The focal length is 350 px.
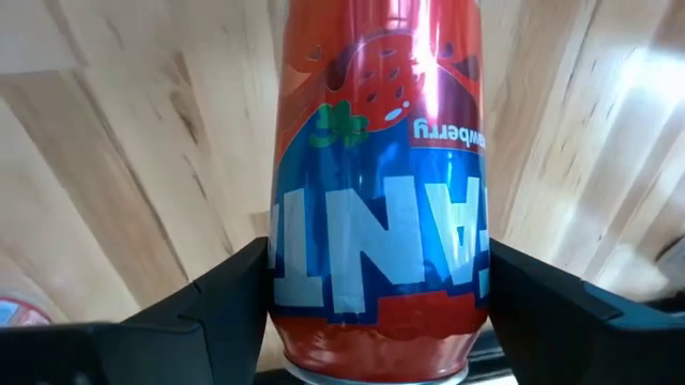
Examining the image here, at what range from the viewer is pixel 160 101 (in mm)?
181

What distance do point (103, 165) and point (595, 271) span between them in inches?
17.13

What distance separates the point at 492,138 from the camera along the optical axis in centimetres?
23.4

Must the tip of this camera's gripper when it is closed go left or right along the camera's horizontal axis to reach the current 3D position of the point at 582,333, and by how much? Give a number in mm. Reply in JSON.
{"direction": "right", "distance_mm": 31}

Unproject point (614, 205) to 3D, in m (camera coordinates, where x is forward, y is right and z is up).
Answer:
(0.299, 0.231, -0.011)

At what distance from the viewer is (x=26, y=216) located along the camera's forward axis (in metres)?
0.21

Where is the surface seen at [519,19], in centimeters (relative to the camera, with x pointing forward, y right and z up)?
(19.0, 9.4, 9.6)

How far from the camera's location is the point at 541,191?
272 mm

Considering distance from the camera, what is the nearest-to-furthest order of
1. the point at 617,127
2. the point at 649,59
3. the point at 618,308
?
the point at 618,308
the point at 649,59
the point at 617,127

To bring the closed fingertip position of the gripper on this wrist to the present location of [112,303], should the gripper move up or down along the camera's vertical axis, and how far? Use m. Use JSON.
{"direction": "down", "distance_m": 0.064}

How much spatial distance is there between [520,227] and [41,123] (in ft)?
1.09

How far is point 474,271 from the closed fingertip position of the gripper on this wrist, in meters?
0.04

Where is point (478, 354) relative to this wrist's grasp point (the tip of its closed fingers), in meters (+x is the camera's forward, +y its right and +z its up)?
(0.279, 0.136, -0.163)

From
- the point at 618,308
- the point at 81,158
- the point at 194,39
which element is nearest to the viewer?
the point at 618,308

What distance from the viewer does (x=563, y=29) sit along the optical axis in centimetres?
19.8

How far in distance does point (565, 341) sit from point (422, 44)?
6.8 cm

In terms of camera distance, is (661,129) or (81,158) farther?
(661,129)

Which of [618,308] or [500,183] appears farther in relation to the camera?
[500,183]

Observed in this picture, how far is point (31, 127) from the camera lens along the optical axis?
177 mm

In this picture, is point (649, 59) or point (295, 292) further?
point (649, 59)

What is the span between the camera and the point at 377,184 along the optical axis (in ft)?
0.24

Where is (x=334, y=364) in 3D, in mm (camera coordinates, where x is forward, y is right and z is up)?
(75, -3, -37)

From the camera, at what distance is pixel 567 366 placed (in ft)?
0.21

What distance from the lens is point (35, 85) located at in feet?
0.55

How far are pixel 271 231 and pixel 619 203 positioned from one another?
32.9 centimetres

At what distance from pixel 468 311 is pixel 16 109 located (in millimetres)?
225
